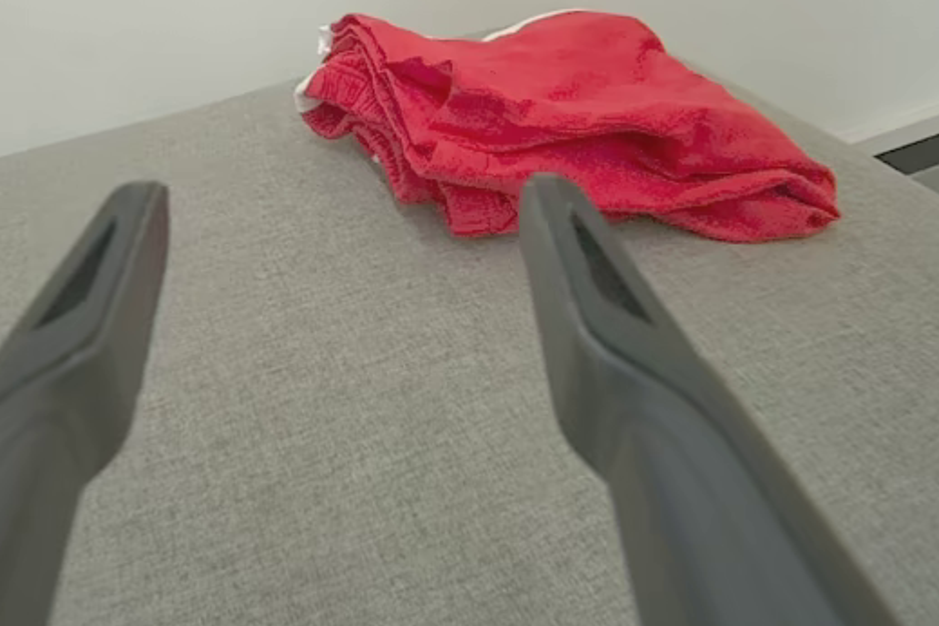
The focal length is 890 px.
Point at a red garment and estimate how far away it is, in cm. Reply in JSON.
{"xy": [563, 98], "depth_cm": 31.6}
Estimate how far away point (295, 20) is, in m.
0.63
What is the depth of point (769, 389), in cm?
24.4
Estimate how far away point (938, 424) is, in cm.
22.7
